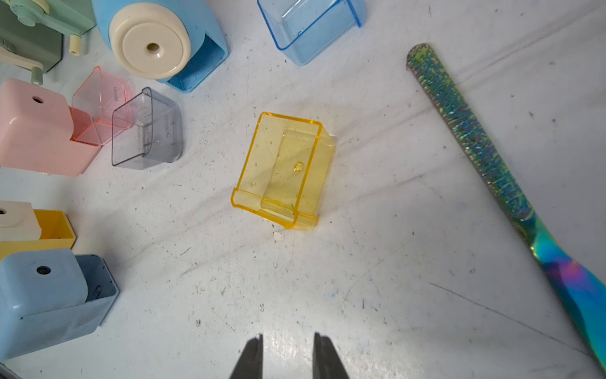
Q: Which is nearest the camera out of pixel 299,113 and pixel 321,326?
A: Pixel 321,326.
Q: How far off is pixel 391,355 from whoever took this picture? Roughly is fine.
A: 6 inches.
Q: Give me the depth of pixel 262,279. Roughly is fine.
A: 7 inches.
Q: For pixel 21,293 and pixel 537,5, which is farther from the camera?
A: Pixel 21,293.
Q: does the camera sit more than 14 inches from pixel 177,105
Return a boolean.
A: False
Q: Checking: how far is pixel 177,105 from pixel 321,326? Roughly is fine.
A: 8 inches.
